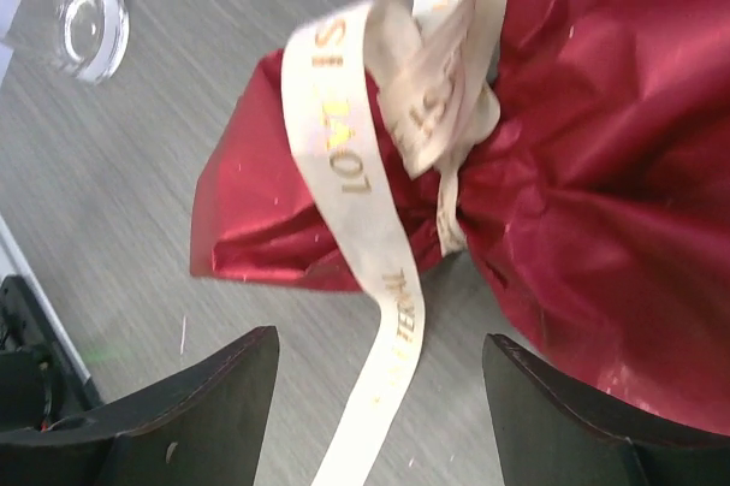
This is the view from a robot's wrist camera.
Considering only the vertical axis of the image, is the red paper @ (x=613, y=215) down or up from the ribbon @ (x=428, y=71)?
Down
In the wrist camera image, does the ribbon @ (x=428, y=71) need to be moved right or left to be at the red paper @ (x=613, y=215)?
Right
